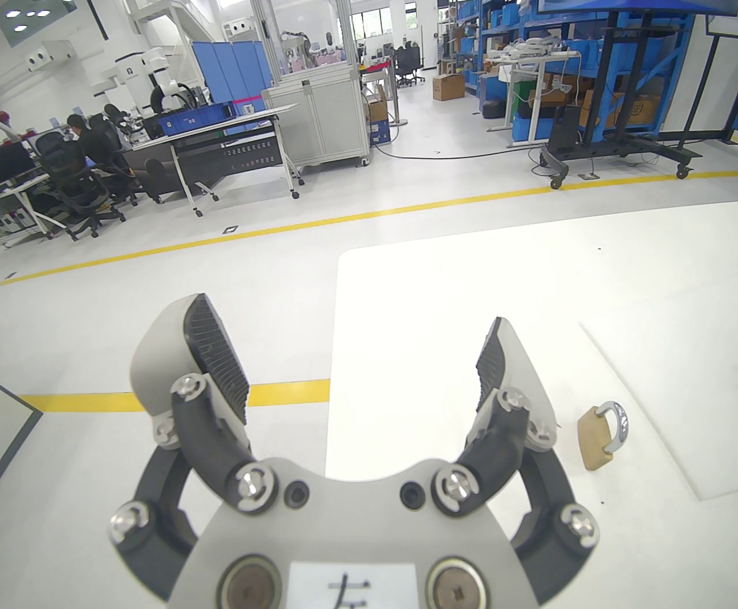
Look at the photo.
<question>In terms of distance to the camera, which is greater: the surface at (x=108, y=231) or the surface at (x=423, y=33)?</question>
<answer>The surface at (x=423, y=33).</answer>
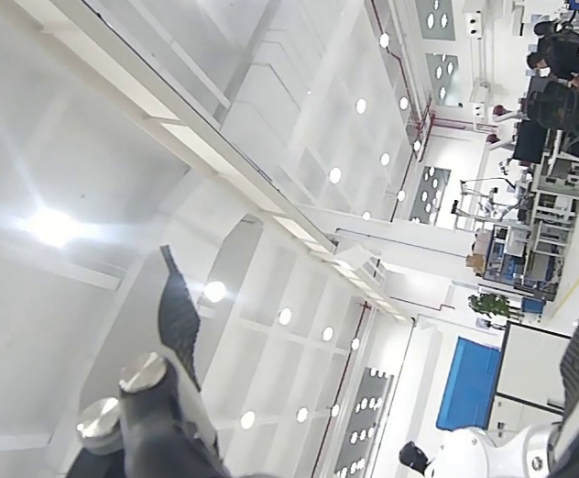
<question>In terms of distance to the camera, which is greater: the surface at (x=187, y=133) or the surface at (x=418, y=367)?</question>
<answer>The surface at (x=418, y=367).</answer>
